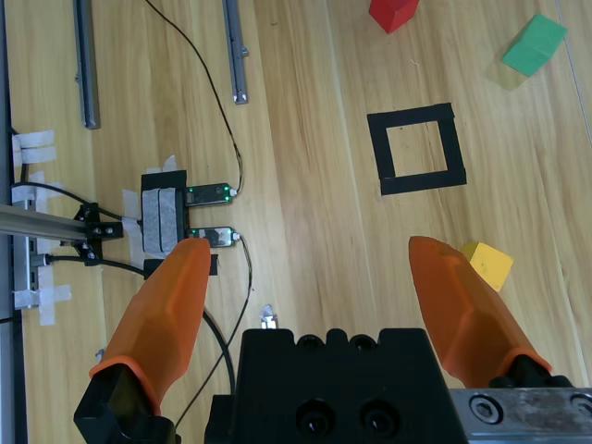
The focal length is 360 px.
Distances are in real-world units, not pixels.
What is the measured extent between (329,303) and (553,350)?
25.6cm

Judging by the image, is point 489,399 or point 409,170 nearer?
point 489,399

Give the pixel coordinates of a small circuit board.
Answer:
(167, 219)

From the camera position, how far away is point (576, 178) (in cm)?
42.3

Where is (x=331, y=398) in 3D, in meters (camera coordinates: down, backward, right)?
(0.032, -0.068, 0.007)

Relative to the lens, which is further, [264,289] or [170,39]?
[170,39]

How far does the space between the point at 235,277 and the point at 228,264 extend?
18mm

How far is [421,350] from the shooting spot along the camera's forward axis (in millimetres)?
78

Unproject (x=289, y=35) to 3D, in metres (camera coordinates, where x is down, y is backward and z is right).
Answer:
(-0.246, -0.457, -0.007)

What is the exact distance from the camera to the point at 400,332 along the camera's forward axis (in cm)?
8.2

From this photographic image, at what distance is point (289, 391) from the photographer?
6.9 centimetres

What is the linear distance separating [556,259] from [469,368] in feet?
1.294

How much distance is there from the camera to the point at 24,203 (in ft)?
1.462

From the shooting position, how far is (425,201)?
0.427 meters

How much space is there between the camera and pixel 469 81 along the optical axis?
1.449 ft

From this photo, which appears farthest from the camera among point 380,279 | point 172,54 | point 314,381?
point 172,54

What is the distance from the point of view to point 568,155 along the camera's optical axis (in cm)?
42.6

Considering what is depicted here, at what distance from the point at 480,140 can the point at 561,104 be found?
0.356 feet
